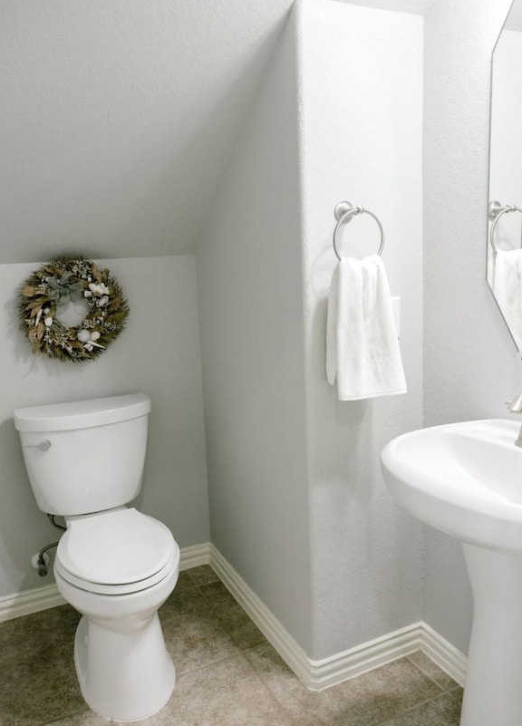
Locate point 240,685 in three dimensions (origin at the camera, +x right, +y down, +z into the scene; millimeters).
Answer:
(-62, 974, 1804)

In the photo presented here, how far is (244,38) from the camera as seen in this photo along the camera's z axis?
154 cm

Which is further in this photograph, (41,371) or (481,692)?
(41,371)

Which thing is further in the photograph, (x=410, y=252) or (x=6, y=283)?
(x=6, y=283)

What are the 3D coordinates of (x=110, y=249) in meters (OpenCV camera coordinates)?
(-0.54, -0.41, 2.19)

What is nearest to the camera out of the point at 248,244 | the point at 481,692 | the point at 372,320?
the point at 481,692

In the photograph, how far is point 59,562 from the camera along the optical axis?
5.72 ft

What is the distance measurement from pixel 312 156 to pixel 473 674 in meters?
1.27

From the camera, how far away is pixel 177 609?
7.29 feet

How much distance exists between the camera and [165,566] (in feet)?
5.55

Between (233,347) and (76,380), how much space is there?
62 centimetres

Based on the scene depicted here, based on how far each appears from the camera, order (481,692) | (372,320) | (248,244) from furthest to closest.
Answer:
(248,244), (372,320), (481,692)

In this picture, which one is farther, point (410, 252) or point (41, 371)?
point (41, 371)

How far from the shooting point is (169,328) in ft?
7.76

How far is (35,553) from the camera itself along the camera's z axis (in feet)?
7.40

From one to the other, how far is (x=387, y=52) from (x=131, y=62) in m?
0.66

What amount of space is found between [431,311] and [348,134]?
54 centimetres

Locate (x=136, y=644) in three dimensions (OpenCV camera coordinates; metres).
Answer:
(-0.36, 0.82, 1.73)

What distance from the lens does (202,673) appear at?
1870 millimetres

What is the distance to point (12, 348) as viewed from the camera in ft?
6.98

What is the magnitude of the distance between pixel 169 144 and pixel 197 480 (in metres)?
1.34

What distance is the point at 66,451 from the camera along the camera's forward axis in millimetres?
1997

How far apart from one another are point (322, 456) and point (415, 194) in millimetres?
775
